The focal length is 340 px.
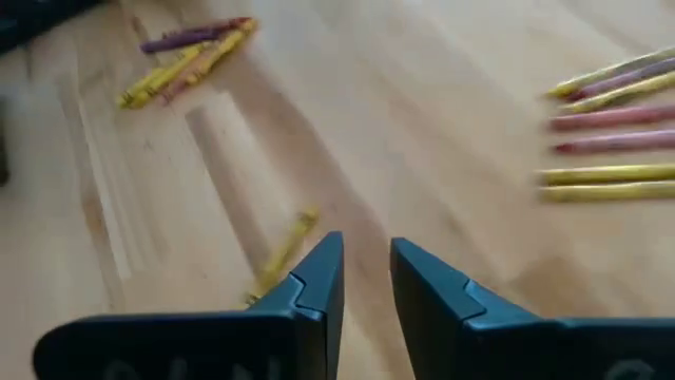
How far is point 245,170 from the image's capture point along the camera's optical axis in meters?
0.261

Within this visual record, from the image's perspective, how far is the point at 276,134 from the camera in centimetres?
26.9

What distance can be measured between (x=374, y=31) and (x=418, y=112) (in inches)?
3.76

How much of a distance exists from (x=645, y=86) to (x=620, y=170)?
0.067 meters

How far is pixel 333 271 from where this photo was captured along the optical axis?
3.07 inches

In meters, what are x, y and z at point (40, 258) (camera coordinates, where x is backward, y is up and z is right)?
(-0.260, -0.052, -0.232)

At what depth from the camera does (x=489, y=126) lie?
0.785 ft

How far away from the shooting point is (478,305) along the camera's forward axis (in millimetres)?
65

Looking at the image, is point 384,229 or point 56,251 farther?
point 56,251

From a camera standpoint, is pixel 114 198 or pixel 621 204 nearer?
pixel 621 204

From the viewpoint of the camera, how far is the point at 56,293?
0.245 metres

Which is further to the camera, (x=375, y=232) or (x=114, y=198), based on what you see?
(x=114, y=198)

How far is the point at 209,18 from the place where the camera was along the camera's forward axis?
1.130 feet

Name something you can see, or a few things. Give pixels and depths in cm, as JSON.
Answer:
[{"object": "lone yellow crayon", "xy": [282, 254], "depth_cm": 22.6}]

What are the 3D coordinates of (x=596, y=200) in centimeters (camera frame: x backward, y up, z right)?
(-20.6, -0.6, 15.3)

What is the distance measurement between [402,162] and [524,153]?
0.264 ft

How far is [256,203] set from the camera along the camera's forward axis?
247mm

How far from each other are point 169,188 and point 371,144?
0.160 meters
